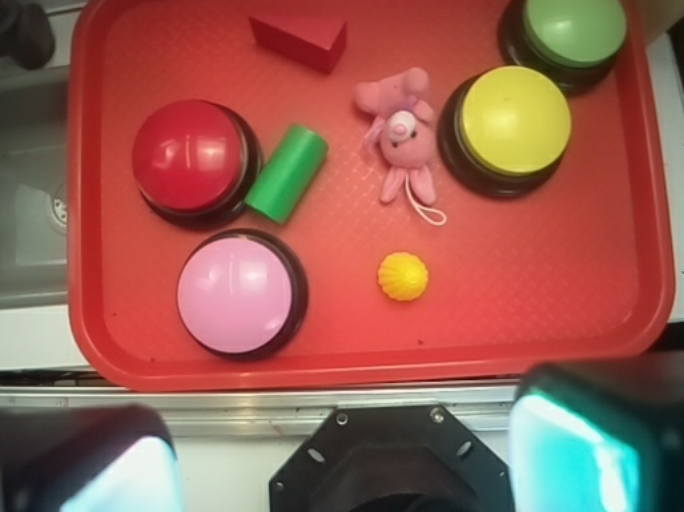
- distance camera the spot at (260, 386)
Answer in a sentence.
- Seen from the camera, the spot at (260, 386) lies at a depth of 285 mm.
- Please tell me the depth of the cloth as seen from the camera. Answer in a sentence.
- I can't find the cloth in this picture.
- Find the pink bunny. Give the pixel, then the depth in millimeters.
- (399, 138), 279 mm
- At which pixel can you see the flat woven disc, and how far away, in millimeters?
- No flat woven disc in view, so I can't say.
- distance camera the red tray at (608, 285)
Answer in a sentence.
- In camera coordinates, the red tray at (608, 285) has a depth of 302 mm.
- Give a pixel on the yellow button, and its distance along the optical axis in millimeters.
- (514, 120), 275 mm
